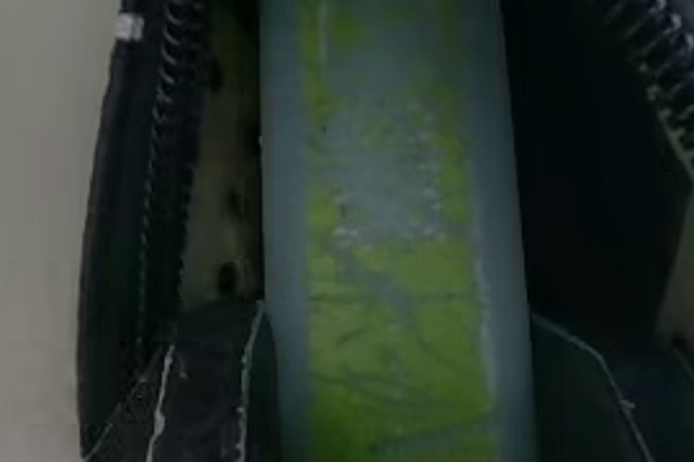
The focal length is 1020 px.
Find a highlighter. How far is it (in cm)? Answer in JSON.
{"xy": [391, 193], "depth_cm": 8.8}
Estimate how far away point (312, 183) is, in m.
0.089
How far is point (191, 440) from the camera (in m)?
0.068
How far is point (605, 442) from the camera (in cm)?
7.3
